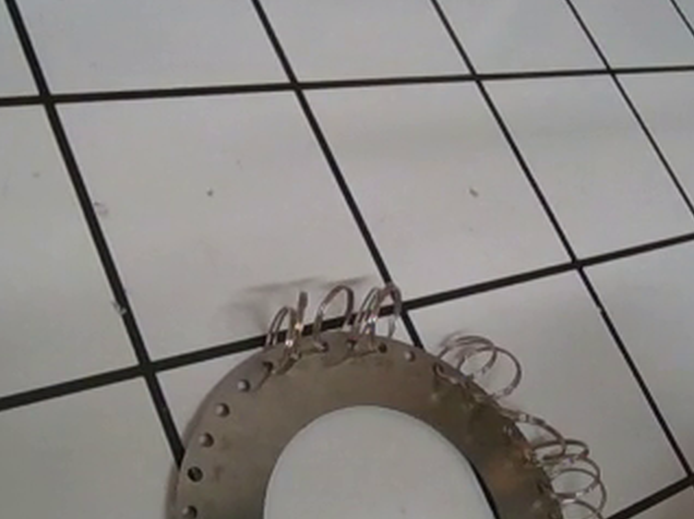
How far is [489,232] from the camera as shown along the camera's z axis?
357 millimetres

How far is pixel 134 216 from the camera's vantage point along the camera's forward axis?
28.2 cm

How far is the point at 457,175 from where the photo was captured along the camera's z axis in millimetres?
365

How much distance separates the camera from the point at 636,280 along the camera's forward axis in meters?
0.386

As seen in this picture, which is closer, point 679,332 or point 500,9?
point 679,332

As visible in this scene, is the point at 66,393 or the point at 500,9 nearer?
the point at 66,393

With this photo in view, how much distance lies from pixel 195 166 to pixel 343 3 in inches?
4.97

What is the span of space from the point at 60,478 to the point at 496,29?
306mm

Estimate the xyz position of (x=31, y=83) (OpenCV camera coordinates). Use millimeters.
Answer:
(-105, -58, 290)

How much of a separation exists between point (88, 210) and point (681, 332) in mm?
260

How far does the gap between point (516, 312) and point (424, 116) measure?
9.5 centimetres

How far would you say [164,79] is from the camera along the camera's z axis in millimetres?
318

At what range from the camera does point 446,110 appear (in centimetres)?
38.4

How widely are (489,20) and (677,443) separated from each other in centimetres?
22.0

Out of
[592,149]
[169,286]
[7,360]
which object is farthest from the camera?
[592,149]

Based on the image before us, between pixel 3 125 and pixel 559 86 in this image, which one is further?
pixel 559 86

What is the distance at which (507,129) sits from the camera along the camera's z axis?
0.397m

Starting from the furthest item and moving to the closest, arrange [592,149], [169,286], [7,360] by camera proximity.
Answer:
[592,149] → [169,286] → [7,360]

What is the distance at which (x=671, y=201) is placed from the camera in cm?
43.0

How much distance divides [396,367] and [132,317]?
0.300 feet

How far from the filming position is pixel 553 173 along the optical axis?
398 mm

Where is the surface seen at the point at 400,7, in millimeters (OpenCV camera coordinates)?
(24, -115, 404)

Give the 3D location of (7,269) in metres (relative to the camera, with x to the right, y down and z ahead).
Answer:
(-0.100, 0.003, 0.253)
